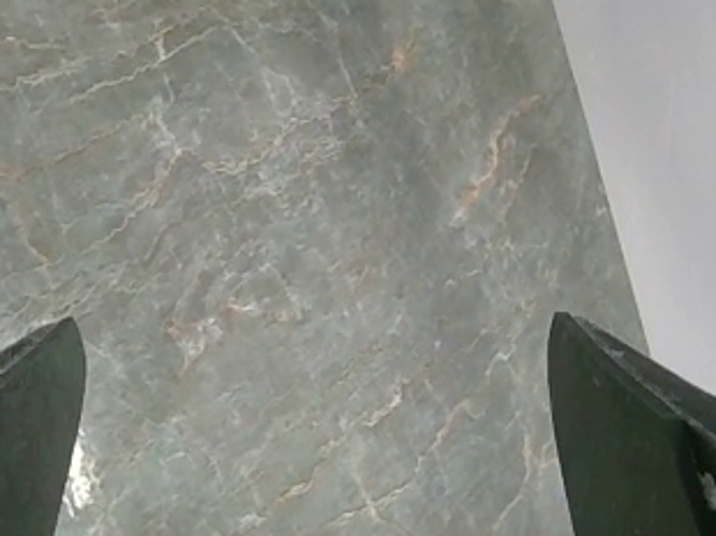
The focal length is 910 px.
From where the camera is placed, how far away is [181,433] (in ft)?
1.21

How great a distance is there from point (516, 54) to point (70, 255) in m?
0.44

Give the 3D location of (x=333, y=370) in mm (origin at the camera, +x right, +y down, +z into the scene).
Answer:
(-12, 50, 451)

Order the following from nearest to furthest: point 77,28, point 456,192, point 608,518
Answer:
point 608,518
point 77,28
point 456,192

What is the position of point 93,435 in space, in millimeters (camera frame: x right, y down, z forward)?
(-98, 62, 335)

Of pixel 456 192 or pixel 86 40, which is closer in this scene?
pixel 86 40

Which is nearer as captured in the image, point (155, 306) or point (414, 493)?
point (155, 306)

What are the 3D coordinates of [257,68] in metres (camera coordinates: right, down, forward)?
(-0.051, -0.100, 0.448)

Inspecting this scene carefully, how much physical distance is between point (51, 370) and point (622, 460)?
80mm

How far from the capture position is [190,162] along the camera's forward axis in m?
0.40

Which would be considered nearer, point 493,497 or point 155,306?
point 155,306

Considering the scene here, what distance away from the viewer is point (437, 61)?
1.940 ft

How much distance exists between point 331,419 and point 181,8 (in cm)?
20.8

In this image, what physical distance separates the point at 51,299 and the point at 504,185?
376 mm

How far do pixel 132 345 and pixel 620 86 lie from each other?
0.55 m

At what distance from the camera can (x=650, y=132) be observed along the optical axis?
0.77 metres

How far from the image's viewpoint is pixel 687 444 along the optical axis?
0.10m

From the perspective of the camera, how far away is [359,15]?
0.53 m

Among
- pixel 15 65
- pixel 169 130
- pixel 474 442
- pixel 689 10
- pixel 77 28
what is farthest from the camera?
pixel 689 10

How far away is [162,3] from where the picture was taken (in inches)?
15.92

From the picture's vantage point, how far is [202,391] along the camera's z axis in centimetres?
38.1

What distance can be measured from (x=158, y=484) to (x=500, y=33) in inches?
17.71

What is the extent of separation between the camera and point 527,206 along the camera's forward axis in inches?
25.67
